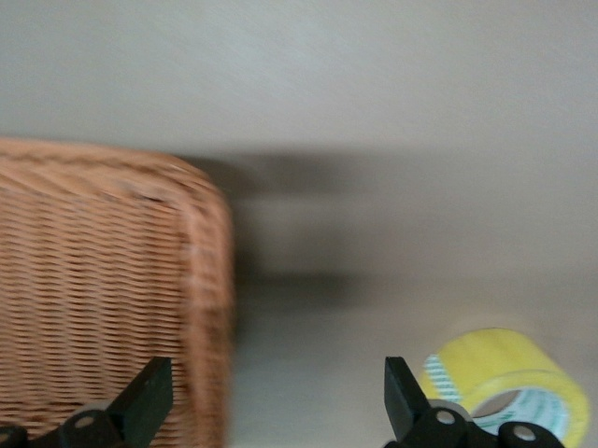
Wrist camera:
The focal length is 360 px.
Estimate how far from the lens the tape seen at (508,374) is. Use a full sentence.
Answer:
Measured from the camera, the tape seen at (508,374) is 9.5 inches away.
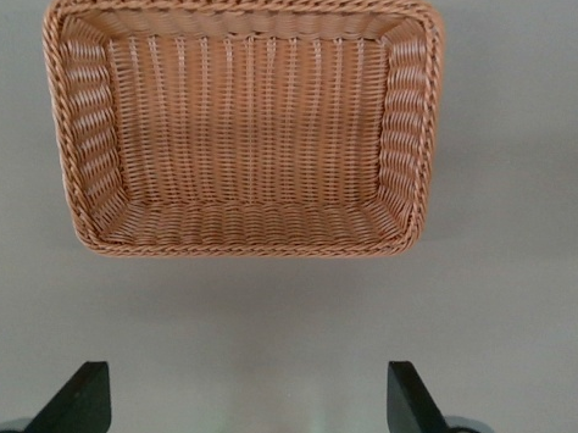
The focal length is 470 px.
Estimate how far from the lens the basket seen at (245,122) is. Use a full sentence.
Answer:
Measured from the camera, the basket seen at (245,122) is 18.8 inches away.
